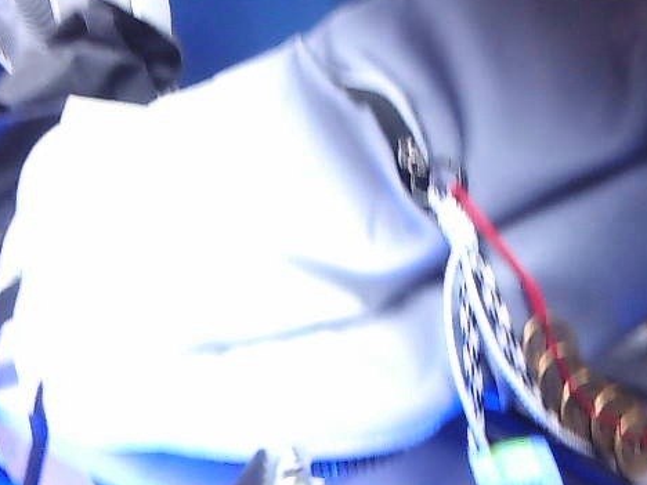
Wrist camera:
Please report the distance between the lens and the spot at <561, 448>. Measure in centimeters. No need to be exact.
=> 24 centimeters
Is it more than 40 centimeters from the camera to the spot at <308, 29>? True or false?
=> true
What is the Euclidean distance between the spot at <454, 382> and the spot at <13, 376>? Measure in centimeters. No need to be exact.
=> 31 centimeters
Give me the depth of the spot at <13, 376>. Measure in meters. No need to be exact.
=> 0.42 meters
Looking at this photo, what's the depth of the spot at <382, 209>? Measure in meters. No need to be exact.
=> 0.27 meters
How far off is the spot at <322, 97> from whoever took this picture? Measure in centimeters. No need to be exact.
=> 33 centimeters
